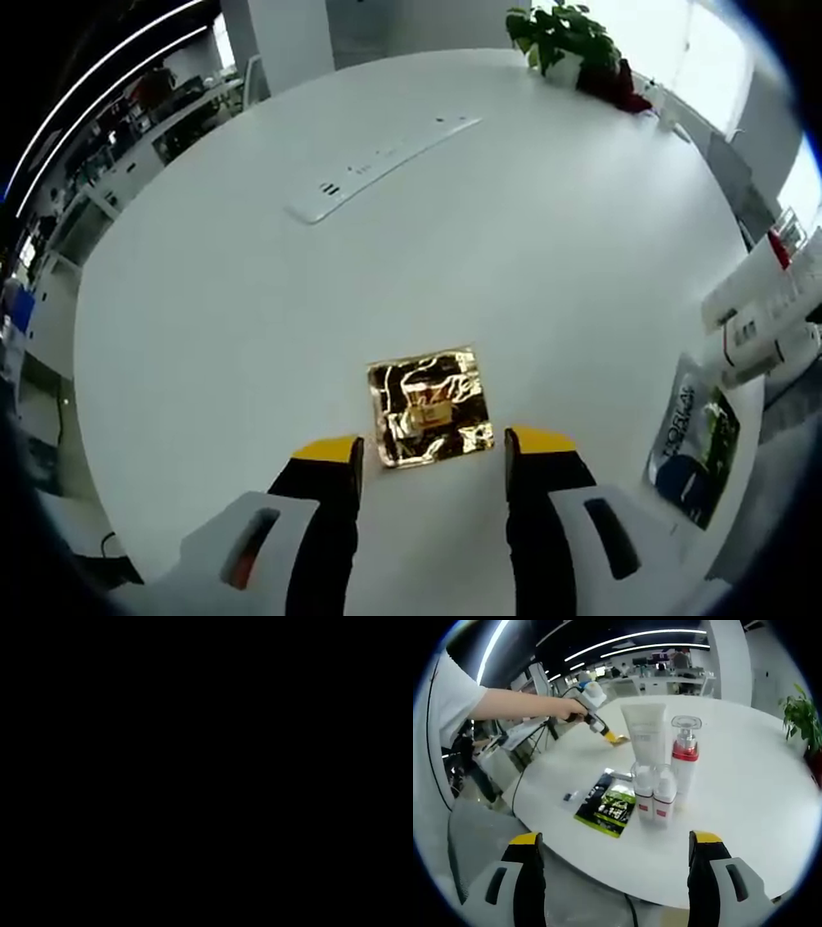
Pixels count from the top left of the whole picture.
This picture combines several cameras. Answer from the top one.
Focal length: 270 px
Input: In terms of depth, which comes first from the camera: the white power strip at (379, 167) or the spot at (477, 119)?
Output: the white power strip at (379, 167)
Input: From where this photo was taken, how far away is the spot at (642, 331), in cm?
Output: ~16.1 cm
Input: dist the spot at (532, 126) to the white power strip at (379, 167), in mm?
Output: ~257 mm
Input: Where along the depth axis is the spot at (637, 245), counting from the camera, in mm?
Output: ~202 mm
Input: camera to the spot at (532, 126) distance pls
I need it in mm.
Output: ~318 mm
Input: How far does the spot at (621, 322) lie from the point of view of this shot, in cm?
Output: ~16.5 cm
